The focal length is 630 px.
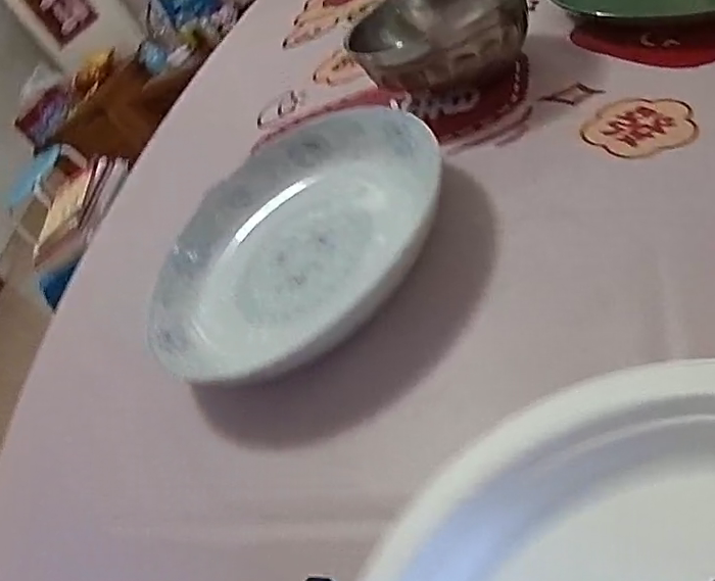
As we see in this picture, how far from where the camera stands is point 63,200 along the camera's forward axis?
131.3 centimetres

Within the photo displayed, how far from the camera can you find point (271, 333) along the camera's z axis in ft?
0.993

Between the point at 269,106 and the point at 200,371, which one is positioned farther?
the point at 269,106

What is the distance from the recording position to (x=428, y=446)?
0.223m

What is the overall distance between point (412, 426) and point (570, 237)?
10.3 cm

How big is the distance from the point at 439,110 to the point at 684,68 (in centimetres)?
14.3

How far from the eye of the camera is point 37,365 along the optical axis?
46.1 cm

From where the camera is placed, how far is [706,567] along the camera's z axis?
145mm

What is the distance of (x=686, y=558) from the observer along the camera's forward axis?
150 millimetres

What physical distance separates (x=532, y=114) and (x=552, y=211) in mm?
81

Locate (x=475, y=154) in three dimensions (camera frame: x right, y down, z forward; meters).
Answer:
(0.058, -0.072, 0.319)

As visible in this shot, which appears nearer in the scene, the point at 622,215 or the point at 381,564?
the point at 381,564

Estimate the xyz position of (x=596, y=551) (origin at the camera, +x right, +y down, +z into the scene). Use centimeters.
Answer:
(7.1, 7.9, 16.6)

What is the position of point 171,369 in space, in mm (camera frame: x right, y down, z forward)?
(-91, 34, 293)

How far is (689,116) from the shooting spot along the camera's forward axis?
0.264 meters

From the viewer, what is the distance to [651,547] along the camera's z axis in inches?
6.23

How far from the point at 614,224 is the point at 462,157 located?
103 millimetres

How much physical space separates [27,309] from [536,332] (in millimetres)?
2996

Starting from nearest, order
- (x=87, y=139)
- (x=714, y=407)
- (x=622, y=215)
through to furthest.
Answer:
(x=714, y=407)
(x=622, y=215)
(x=87, y=139)

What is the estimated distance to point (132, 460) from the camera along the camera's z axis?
1.038 feet

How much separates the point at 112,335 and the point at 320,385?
0.675ft

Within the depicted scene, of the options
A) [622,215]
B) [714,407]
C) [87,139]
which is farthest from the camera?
[87,139]
